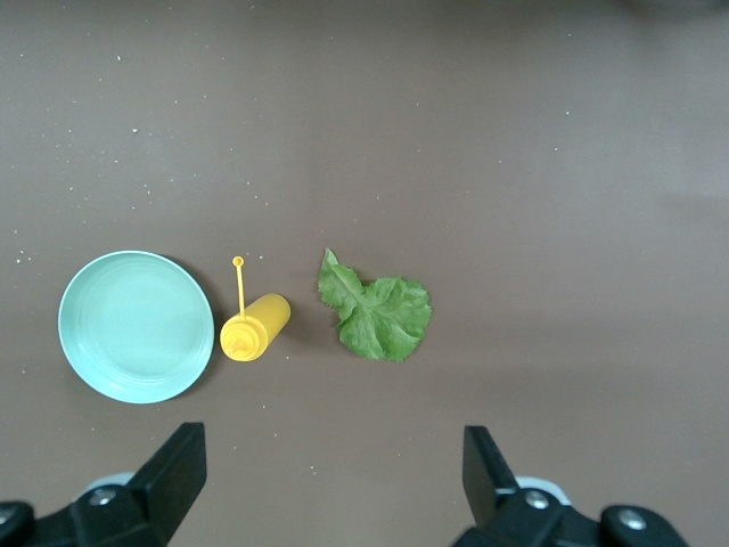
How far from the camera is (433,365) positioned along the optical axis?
586mm

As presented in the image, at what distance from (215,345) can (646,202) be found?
0.590m

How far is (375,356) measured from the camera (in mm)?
564

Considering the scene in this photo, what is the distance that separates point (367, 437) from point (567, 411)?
0.273 metres

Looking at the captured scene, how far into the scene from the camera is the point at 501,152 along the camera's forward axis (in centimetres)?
55.4

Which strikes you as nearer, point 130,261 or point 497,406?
point 130,261

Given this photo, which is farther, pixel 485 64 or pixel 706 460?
pixel 706 460

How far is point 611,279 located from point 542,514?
552mm

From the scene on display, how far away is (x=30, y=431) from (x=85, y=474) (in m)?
0.095

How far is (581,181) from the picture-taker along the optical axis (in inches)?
21.97

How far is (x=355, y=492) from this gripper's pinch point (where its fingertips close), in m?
0.504

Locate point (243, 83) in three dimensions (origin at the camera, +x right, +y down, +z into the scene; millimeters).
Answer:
(-155, -238, 545)

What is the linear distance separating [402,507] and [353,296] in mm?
306

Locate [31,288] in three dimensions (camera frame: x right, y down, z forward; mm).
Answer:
(-443, 17, 575)

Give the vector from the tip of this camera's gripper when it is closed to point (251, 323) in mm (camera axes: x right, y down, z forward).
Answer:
(-105, -12, 276)

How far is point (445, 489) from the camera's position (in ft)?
1.988

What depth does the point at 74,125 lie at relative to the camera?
0.551m

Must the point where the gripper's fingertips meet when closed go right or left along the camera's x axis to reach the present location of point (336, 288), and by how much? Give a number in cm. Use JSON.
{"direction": "left", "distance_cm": 2.9}

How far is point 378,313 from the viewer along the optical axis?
568 millimetres

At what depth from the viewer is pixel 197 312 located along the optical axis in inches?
22.27

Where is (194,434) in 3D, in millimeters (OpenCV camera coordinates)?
(-55, 51, 140)

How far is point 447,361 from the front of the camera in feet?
1.922

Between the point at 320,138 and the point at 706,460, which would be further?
the point at 706,460

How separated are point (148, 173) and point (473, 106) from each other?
1.373 ft

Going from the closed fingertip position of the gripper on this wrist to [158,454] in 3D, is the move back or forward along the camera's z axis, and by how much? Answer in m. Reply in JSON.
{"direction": "back", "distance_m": 0.038}
